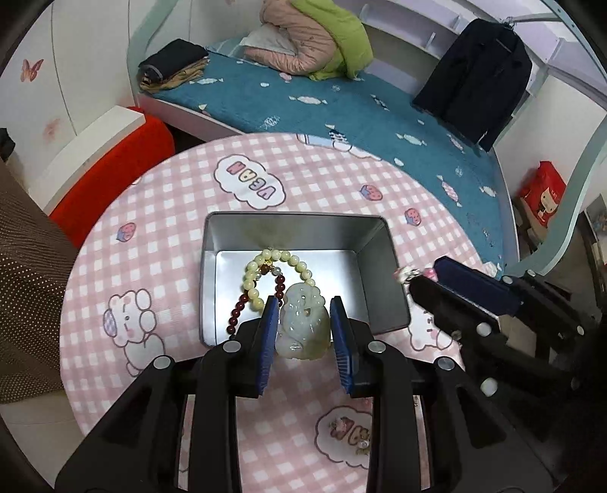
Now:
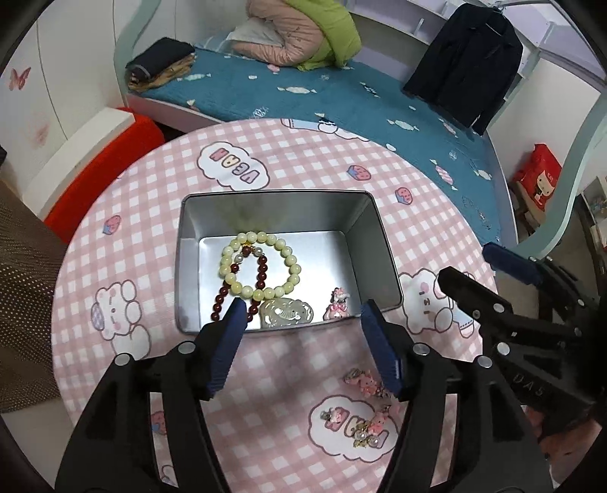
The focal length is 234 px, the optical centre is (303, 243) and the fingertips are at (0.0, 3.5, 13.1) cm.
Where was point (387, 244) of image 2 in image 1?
[397, 264]
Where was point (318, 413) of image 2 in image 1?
[325, 422]
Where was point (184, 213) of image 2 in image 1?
[207, 228]
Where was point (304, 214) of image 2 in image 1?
[320, 233]
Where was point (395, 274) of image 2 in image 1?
[403, 293]
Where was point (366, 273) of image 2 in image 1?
[376, 292]
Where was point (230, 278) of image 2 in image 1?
[253, 293]
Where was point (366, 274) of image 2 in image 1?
[376, 293]
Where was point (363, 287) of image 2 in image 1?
[372, 306]
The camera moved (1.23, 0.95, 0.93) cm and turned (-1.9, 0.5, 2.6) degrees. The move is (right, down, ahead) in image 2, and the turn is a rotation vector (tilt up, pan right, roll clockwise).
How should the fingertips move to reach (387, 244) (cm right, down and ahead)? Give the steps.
In image 1: (397, 264)
Lens distortion: too large to triangulate
Estimated depth ~ 16.0 cm
Right of the camera ~ 6.0 cm
Down from the camera ~ 0.0 cm
From the fingertips = (right, down, depth) - fingertips = (6.0, 0.0, 16.0) - (0.0, 3.5, 13.1) = (6.0, -3.5, 2.9) cm
Would the fingertips close on that exact spot? no
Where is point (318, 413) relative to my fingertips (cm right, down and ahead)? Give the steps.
In image 1: (325, 422)
Lens distortion: too large to triangulate
Estimated depth ~ 15.7 cm
Right of the camera ~ 1.2 cm
Down from the camera ~ 14.2 cm
From the fingertips = (right, down, depth) - fingertips = (1.2, 14.2, 15.7) - (0.0, 3.5, 13.1) = (1.2, 10.7, 2.6) cm
Would the fingertips close on that exact spot? no
